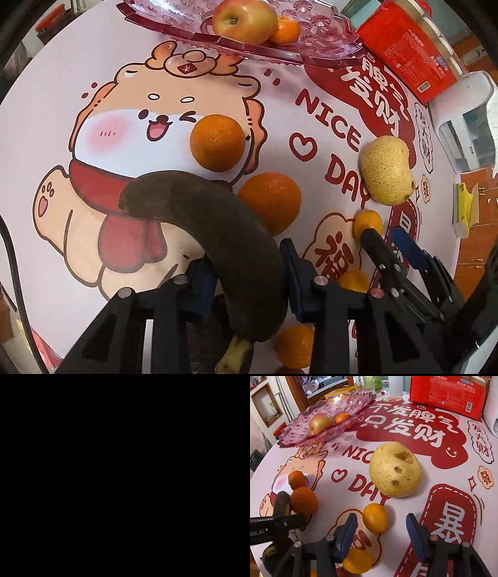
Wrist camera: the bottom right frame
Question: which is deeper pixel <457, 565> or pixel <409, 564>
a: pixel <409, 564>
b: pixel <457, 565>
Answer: a

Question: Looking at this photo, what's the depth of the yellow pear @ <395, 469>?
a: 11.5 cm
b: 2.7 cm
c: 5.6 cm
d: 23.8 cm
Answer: a

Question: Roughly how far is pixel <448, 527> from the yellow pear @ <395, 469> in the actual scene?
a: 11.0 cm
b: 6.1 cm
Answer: a

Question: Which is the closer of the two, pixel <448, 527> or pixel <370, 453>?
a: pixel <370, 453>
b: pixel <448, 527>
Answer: b

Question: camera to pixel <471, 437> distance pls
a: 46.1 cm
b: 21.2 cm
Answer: b

